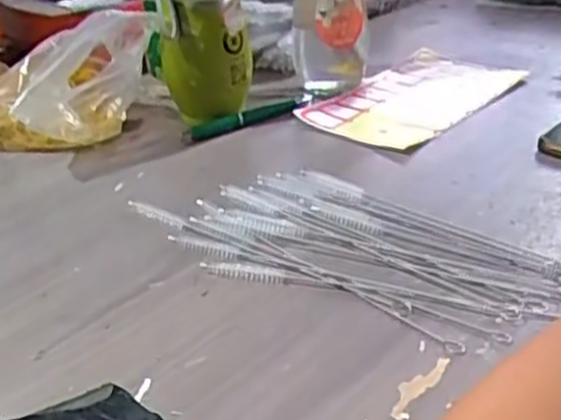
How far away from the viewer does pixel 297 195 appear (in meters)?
0.57

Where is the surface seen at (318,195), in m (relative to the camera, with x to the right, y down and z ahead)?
(0.027, -0.010, 0.571)

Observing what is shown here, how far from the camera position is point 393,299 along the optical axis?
470 millimetres

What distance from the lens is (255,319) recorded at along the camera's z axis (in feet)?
1.52

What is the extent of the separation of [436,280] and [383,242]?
0.05 meters

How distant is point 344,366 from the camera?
42.7 centimetres

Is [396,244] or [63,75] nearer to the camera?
[396,244]

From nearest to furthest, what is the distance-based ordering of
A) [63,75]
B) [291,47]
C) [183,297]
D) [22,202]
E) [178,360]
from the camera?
[178,360] → [183,297] → [22,202] → [63,75] → [291,47]

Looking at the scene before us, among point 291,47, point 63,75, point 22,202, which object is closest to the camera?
point 22,202

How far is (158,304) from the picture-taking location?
484 mm

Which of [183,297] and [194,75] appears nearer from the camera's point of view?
[183,297]

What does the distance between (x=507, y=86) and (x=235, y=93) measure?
0.887 ft

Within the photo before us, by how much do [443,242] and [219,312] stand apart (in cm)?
15.6

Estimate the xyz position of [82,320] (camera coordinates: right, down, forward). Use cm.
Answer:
(-12.2, 6.8, 47.3)

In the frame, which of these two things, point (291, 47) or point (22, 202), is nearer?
point (22, 202)

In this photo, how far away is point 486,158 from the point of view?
0.61m

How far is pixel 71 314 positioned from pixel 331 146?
0.882ft

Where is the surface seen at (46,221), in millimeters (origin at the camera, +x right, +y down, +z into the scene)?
(-171, 8, 570)

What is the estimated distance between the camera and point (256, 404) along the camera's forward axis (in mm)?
406

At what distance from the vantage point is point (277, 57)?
0.78m

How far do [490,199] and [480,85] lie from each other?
23.4 cm

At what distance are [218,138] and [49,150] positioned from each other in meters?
0.15

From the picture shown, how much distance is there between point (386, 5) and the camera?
0.91 metres
